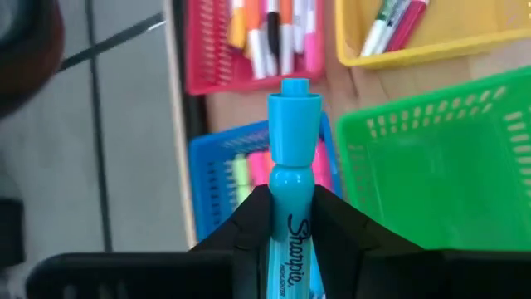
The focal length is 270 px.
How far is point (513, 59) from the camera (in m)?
0.18
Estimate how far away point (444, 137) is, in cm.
19.2
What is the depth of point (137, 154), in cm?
145.9
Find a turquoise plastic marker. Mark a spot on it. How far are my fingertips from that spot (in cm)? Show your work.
Where the fingertips would meet: at (292, 199), depth ≈ 11.0 cm
Turquoise plastic marker: at (294, 105), depth ≈ 8.5 cm
Forward = object depth - fingertip depth = 8.5 - 11.0 = -2.5 cm
Right of the fingertips ≈ -0.2 cm
Down from the fingertips ≈ -3.4 cm
Straight-line distance = √(forward² + right² + down²) = √((-2.5)² + (-0.2)² + (-3.4)²) = 4.2 cm
